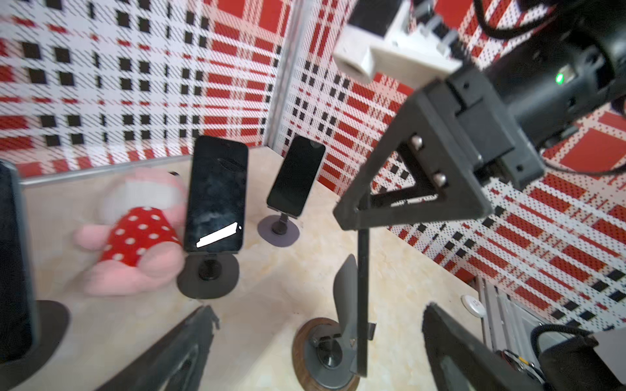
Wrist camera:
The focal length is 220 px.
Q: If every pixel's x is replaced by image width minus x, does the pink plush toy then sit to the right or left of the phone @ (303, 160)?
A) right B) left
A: A
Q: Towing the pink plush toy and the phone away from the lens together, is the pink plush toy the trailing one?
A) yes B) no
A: A
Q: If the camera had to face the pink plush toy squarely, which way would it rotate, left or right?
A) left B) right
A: A
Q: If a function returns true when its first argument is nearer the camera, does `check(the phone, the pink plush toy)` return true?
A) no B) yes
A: A
